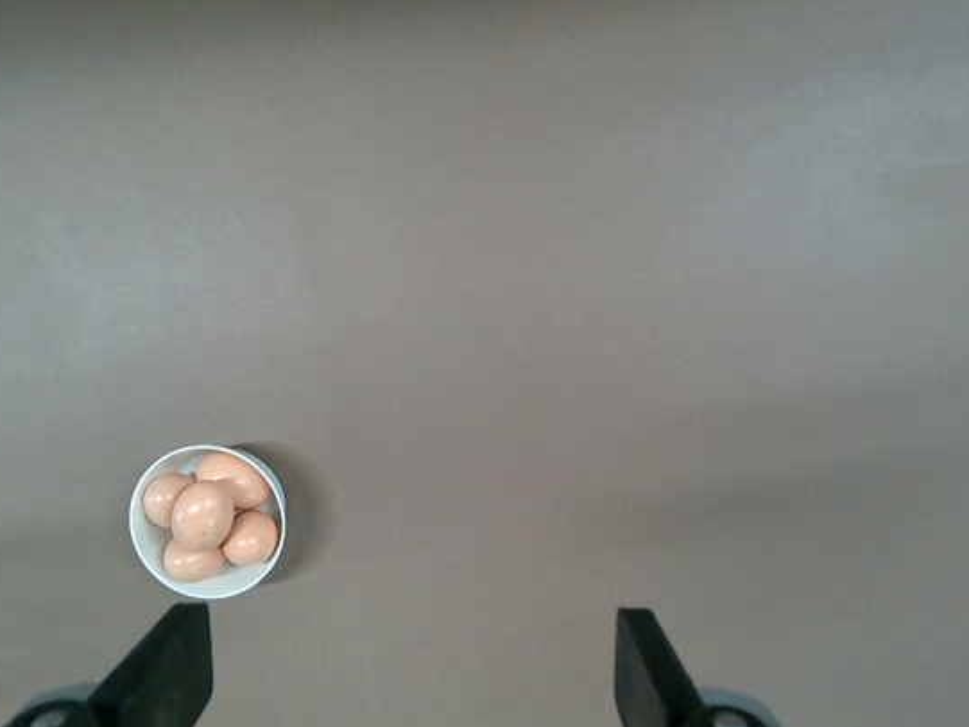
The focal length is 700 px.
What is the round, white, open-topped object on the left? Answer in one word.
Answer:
Bowl
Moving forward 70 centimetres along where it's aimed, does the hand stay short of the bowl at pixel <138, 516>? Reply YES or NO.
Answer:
NO
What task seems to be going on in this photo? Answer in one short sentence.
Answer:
The open gripper may be about to handle the bowl of eggs or the eggs in it.
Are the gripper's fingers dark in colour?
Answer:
Yes, the gripper's fingers are dark.
